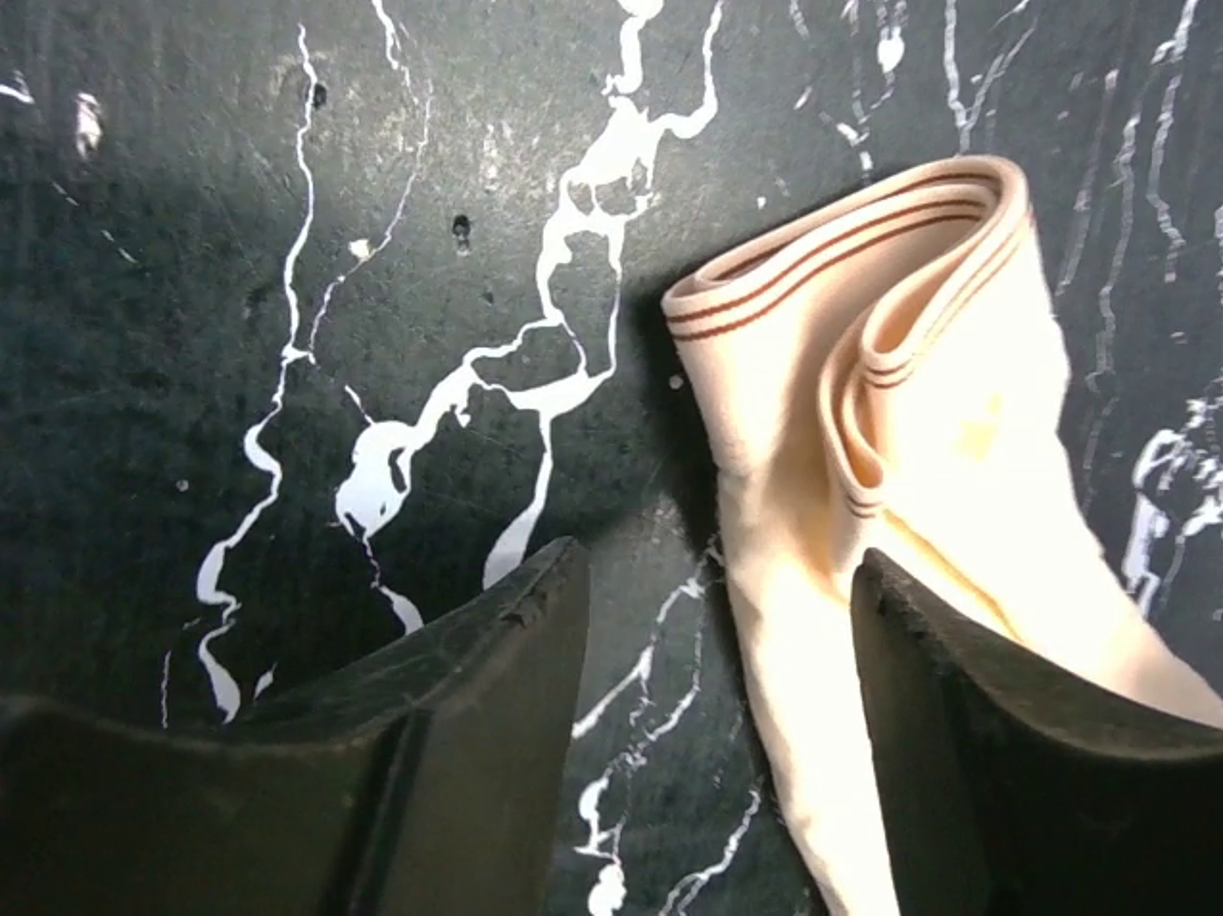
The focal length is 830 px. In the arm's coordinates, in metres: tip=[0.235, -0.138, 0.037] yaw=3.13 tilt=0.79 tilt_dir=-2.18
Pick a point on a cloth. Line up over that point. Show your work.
Cloth: pixel (866, 331)
Spot straight below the gripper: (657, 522)
Offset right in the image ≈ 0.026 m
Offset up in the image ≈ 0.040 m
Image right, in the arm's axes = (cos(yaw), sin(yaw)) = (cos(3.13), sin(3.13)) = (-1.000, 0.012)
Image up, in the arm's axes = (-sin(yaw), cos(yaw)) = (-0.012, -1.000)
Move = offset right * image right + offset up * image up = 0.026 * (-1.000, 0.012) + 0.040 * (-0.012, -1.000) = (-0.026, -0.040) m
Target = tip + move = (0.235, -0.138) + (-0.026, -0.040) = (0.209, -0.178) m
Distance to move = sqrt((-0.026)^2 + (-0.040)^2) = 0.048 m
Already lined up (within 0.02 m)? 0.048 >= 0.02, so no
